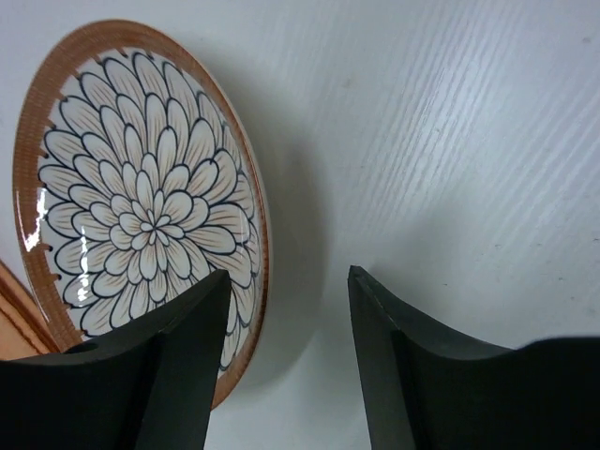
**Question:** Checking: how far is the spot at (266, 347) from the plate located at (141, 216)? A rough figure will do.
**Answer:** 12 centimeters or so.

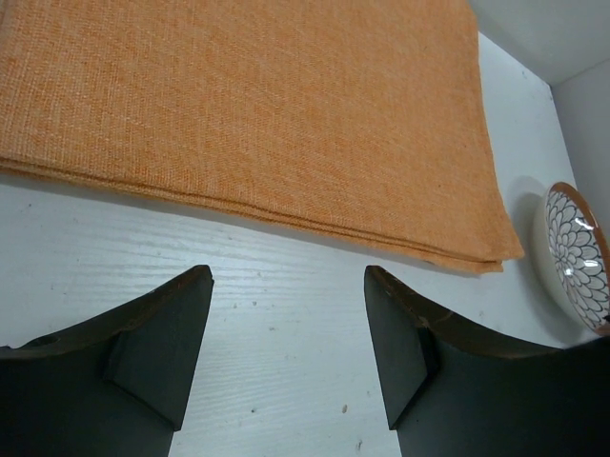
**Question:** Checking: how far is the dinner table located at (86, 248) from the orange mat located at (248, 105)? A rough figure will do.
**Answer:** 14 centimeters or so.

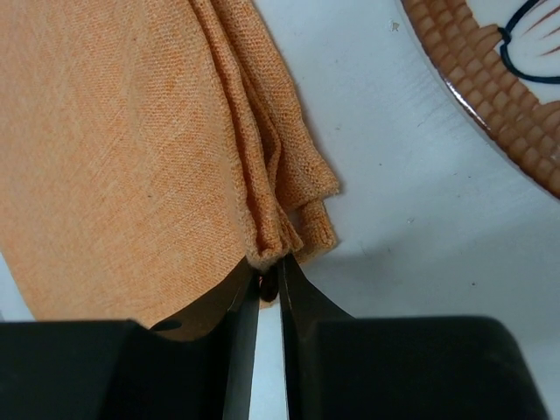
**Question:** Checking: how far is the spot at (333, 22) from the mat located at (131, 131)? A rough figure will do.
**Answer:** 13 centimeters or so.

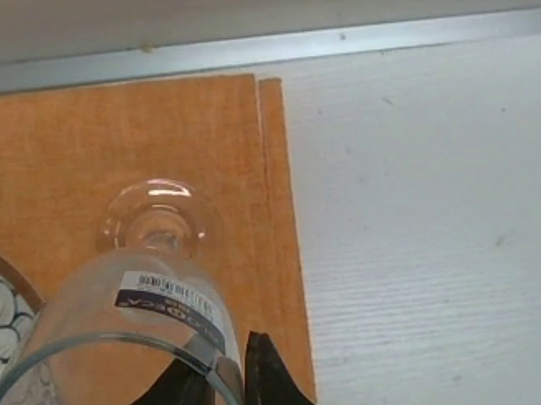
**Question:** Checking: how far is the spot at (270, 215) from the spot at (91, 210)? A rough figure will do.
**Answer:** 11 centimeters or so.

